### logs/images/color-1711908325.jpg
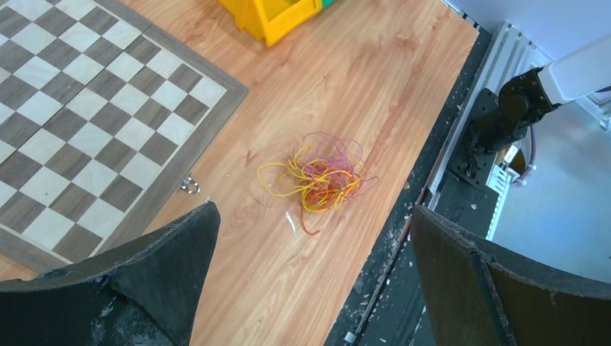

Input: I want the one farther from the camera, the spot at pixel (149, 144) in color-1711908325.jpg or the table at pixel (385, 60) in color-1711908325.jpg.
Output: The table at pixel (385, 60) in color-1711908325.jpg.
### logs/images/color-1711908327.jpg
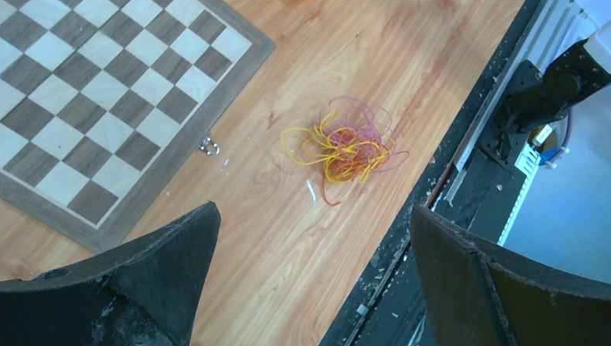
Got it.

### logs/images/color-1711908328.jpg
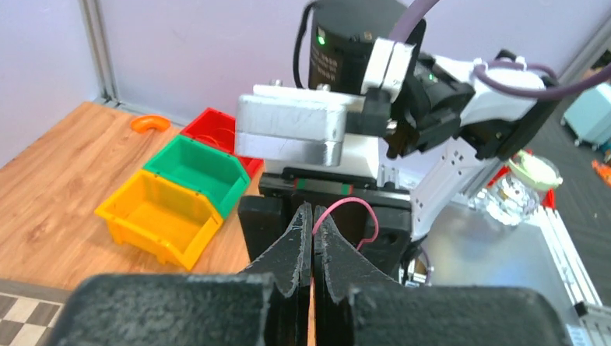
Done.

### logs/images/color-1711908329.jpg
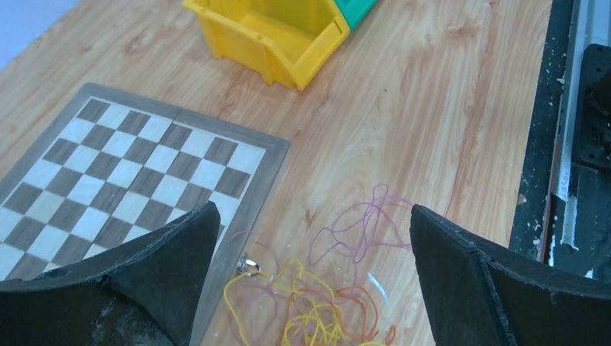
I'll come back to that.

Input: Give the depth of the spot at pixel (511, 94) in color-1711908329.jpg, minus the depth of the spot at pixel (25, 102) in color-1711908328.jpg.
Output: -26 cm.
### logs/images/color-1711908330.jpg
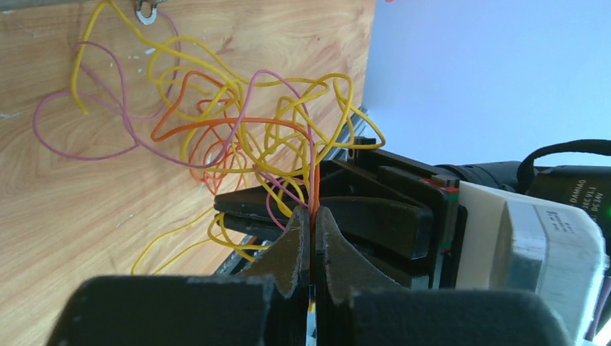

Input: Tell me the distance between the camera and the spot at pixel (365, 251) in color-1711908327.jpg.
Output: 42 cm.
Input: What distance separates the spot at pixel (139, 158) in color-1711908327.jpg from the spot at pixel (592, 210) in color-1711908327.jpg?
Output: 69 cm.
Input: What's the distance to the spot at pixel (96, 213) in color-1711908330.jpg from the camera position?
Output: 19 cm.
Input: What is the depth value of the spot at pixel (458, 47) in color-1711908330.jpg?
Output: 71 cm.
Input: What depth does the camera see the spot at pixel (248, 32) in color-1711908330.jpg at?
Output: 28 cm.
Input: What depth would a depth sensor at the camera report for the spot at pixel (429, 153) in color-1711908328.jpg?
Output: 88 cm.
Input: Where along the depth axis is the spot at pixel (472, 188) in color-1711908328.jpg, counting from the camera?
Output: 91 cm.
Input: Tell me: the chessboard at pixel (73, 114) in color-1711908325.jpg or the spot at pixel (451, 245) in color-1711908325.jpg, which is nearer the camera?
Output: The spot at pixel (451, 245) in color-1711908325.jpg.
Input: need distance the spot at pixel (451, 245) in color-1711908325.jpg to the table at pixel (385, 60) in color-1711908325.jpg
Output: 51 cm.
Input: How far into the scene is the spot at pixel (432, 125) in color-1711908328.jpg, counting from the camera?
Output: 25 cm.
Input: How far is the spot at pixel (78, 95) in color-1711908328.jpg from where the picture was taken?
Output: 83 cm.
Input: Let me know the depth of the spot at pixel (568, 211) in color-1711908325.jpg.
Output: 58 cm.
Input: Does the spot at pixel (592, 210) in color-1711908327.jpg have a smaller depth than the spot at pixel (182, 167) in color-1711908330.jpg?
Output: No.
